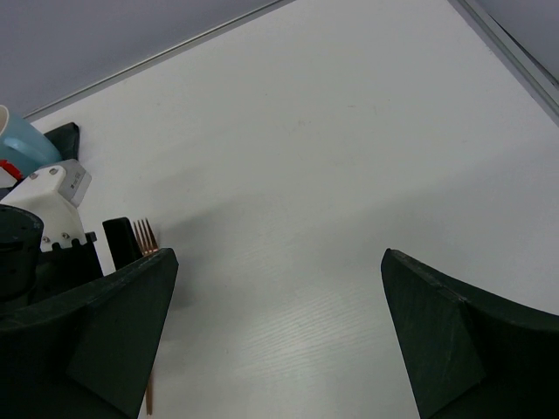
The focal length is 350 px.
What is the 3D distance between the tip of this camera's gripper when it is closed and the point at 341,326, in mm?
210

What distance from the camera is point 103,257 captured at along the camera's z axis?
1.445 feet

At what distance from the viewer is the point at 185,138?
48.4cm

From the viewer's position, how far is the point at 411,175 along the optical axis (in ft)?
1.209

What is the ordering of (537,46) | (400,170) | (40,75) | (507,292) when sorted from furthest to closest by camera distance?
(40,75), (537,46), (400,170), (507,292)

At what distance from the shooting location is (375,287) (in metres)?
0.333

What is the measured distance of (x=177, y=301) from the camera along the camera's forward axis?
0.386 metres

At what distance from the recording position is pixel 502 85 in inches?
15.13

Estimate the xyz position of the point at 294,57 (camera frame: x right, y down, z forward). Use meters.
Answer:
(0.026, -0.215, 0.489)

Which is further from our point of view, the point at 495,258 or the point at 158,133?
the point at 158,133

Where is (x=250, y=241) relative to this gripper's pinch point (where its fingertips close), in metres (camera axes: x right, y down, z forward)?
(-0.030, 0.017, 0.242)

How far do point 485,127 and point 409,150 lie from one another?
82mm

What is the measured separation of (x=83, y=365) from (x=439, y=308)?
3.63 inches

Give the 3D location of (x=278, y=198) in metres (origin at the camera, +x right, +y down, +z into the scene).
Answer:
(0.002, -0.011, 0.403)

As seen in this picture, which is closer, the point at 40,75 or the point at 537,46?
the point at 537,46

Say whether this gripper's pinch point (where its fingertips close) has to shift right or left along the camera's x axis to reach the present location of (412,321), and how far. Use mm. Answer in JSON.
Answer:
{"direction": "right", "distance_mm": 45}

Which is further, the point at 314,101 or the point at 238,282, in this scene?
the point at 314,101

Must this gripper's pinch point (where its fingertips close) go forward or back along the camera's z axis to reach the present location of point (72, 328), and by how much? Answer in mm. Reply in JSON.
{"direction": "back", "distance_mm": 72}

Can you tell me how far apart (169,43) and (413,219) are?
19.77 inches

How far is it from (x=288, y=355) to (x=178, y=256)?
6.81 inches

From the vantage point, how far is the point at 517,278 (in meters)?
0.302

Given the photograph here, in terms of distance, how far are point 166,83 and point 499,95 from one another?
0.461 meters

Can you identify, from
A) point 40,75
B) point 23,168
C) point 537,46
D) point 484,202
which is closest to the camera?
point 484,202

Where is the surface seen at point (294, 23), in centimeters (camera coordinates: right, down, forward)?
(2.8, -28.1, 51.9)

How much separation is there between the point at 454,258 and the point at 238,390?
0.243m

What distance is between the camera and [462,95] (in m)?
0.391

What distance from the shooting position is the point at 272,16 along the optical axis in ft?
1.771
